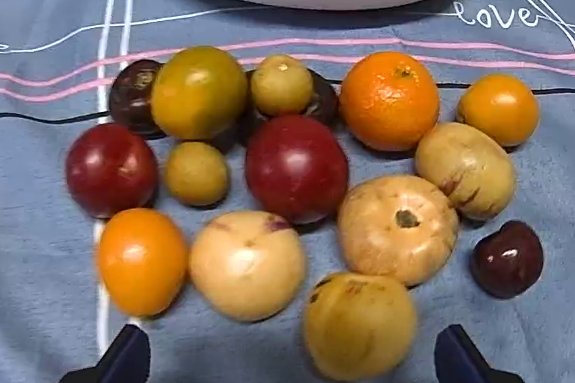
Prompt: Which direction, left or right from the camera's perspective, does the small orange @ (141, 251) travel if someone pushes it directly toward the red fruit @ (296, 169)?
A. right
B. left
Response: A.

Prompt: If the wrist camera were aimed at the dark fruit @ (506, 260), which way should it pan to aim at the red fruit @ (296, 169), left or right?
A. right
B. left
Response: B.

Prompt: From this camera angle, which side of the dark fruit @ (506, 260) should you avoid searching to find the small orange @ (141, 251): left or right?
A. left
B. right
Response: B.

